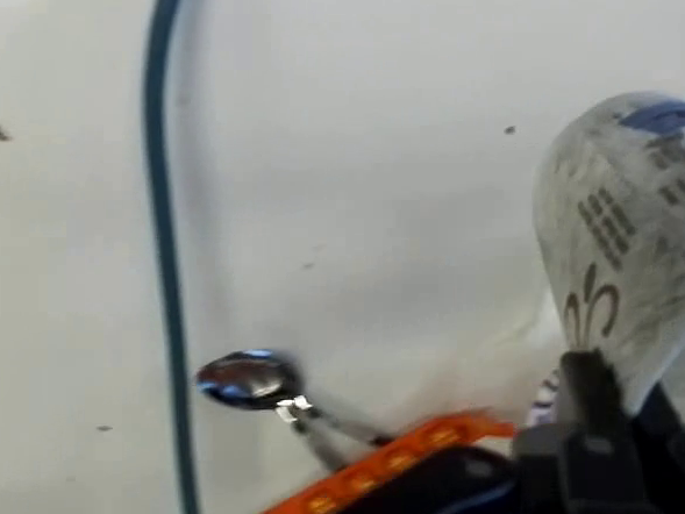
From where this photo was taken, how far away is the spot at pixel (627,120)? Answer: about 22 cm
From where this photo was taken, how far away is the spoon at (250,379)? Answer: about 43 cm
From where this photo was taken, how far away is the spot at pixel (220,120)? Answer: about 38 cm
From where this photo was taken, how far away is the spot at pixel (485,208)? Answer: about 40 cm
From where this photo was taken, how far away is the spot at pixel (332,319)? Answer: about 43 cm
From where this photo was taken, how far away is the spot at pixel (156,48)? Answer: about 37 cm
